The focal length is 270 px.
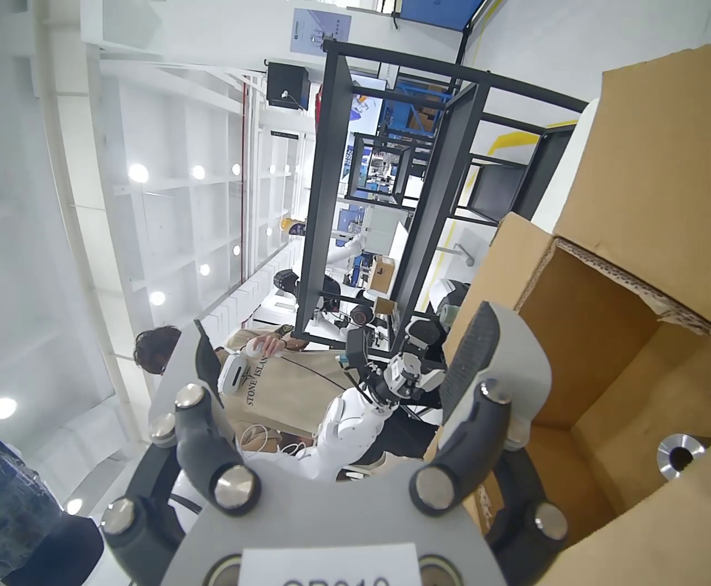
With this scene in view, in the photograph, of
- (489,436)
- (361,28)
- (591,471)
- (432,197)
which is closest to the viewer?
(489,436)

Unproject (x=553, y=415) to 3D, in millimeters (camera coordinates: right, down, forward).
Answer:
(249, 143, 316)

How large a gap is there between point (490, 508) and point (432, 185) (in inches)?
29.39

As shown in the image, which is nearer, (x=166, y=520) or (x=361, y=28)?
(x=166, y=520)

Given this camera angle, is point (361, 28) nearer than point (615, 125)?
No

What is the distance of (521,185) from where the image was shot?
0.933m

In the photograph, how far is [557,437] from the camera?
1.033 ft

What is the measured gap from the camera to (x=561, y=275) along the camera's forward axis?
23.5cm

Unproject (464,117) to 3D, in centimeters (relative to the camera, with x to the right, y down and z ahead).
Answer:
(25.9, -39.6, 56.9)

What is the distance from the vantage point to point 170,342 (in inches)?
41.26

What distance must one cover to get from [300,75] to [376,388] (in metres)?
3.892

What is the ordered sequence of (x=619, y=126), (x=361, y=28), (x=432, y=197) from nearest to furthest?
1. (x=619, y=126)
2. (x=432, y=197)
3. (x=361, y=28)

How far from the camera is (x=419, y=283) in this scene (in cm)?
73.6

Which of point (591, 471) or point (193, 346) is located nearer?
point (193, 346)

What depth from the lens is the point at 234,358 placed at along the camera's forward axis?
0.968 metres

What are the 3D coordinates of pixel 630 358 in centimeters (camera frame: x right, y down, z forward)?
(30.0, 6.4, 26.6)

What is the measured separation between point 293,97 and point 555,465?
4.094 meters

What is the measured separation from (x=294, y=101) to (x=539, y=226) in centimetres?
376.9

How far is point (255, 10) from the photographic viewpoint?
2.722m

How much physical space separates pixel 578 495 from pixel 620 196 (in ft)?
0.950

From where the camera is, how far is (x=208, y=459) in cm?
6.4

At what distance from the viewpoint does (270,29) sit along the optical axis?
9.163 ft

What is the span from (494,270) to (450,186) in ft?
1.250
